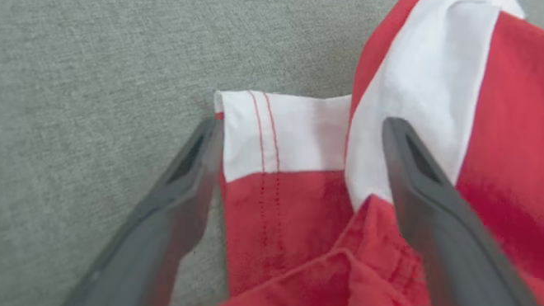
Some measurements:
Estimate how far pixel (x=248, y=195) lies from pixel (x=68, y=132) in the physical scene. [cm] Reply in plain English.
About 5.5 centimeters, straight-line.
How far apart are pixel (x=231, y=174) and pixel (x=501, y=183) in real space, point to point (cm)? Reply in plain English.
approx 7.4 centimeters
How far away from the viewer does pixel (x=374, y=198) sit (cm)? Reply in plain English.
Somewhere near 11.1 centimeters.
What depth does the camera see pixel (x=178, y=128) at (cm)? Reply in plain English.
That's 13.2 centimeters.
